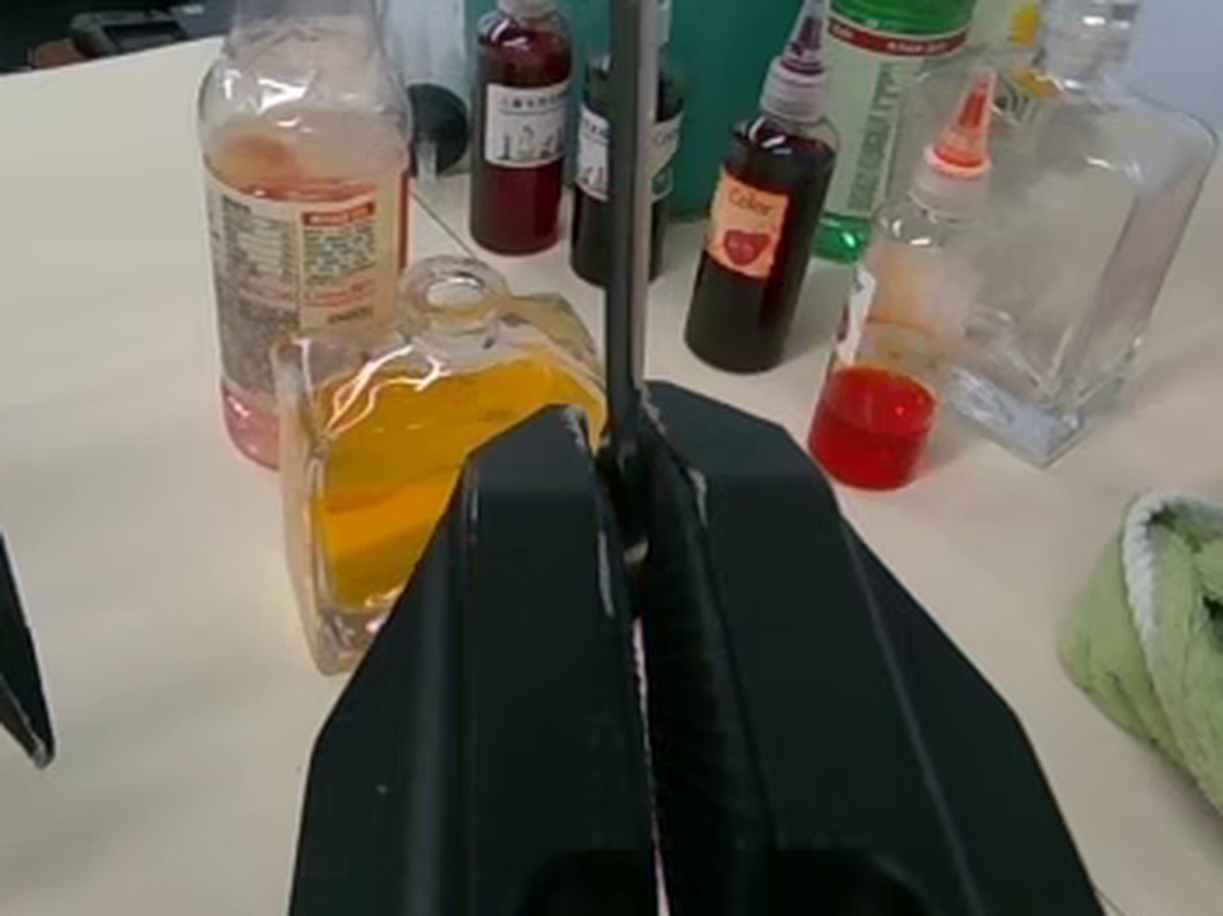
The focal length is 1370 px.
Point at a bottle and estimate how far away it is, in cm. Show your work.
Position in the image: (304, 106)
Endpoints: (203, 154), (405, 154)
Size in pixels = 405 - 203 = 202 px
Actual size ≈ 6.0 cm
Depth = focal length · actual size / size in pixels = 1370 · 6.0 / 202 = 40.7 cm
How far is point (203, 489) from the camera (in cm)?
45.0
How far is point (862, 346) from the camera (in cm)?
45.0
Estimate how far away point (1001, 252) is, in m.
0.45
